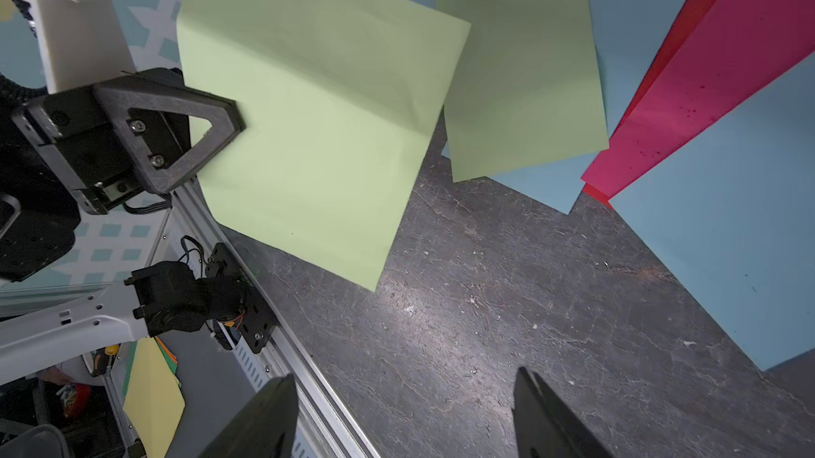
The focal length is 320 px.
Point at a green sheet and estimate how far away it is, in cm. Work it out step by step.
Location: (331, 58)
Edge pixels: (182, 64), (423, 157)
Span in the image = √((423 − 182)² + (157 − 64)²) = 258 px
Real span ≈ 14.4 cm
Distance from the camera = focal length × real span ÷ span in the image = 320 × 14.4 ÷ 258 = 17.9 cm
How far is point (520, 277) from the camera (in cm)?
31.9
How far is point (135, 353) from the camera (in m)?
0.73
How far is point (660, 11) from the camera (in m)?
0.27
